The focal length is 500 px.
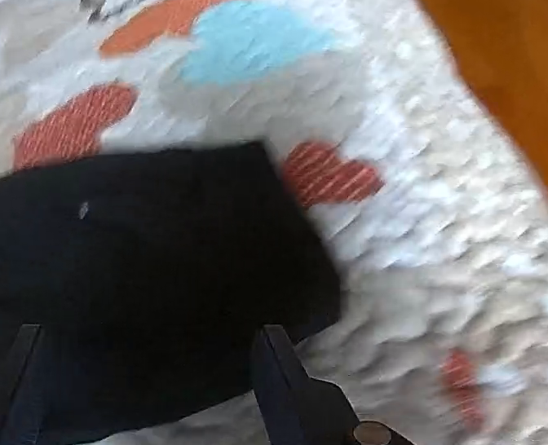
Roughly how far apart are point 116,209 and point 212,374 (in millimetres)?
94

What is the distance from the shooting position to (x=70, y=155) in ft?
0.89

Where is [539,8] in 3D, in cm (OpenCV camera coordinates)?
(75.3, -54.5, 113.9)

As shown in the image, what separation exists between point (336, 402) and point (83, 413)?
10.7 centimetres

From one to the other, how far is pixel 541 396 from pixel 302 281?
0.10 metres

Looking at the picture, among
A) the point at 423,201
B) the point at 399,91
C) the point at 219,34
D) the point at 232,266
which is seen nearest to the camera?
the point at 232,266

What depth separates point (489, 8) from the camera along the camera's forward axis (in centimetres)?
118.8

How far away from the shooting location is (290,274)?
185mm

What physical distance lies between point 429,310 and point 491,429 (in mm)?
53

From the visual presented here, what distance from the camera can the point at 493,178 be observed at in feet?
0.78

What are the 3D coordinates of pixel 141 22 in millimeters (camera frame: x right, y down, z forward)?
(-93, -149, 344)

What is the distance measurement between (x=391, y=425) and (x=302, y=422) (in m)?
0.07

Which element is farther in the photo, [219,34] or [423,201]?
[219,34]

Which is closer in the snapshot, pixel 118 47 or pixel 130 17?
pixel 118 47

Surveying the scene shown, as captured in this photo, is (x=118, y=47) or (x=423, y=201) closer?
(x=423, y=201)

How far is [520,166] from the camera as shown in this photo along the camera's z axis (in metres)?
0.26

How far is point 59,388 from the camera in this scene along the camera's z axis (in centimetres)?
16.2

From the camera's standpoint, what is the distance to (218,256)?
0.19 meters

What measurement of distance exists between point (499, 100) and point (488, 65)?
0.412ft

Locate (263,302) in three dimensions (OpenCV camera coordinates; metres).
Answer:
(-0.003, 0.028, 0.178)

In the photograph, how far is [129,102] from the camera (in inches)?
11.32

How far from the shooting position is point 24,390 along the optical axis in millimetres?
85

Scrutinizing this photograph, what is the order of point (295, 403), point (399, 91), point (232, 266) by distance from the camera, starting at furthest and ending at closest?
point (399, 91), point (232, 266), point (295, 403)
